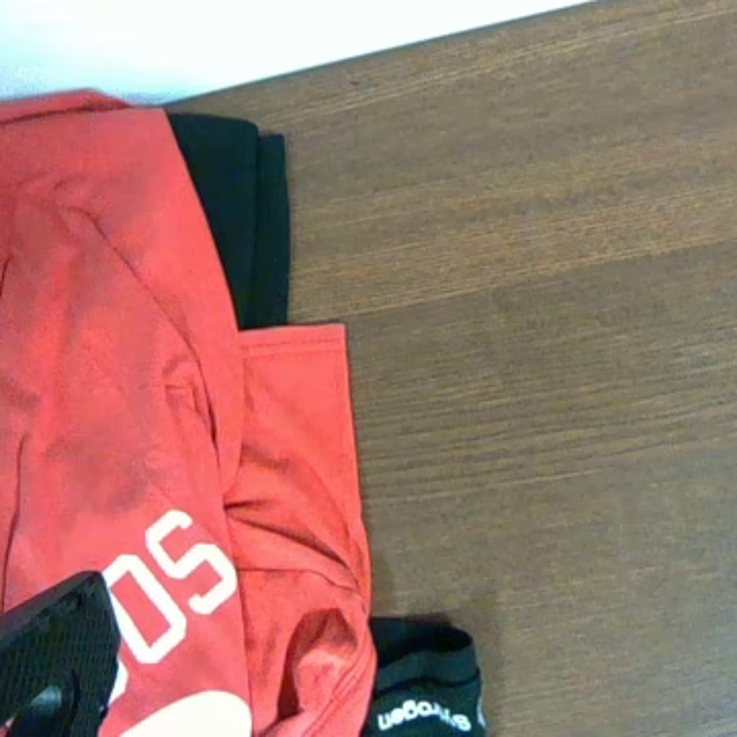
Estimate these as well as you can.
Input: How far must the jaws travel forward to reach the level of the red cloth at pixel (x=78, y=430) in inches?
Output: 8.6 inches.
Input: What is the lateral distance, with direction, from the gripper tips to the red cloth at pixel (x=78, y=430) in inches?
Output: I'd say 7.3 inches left.
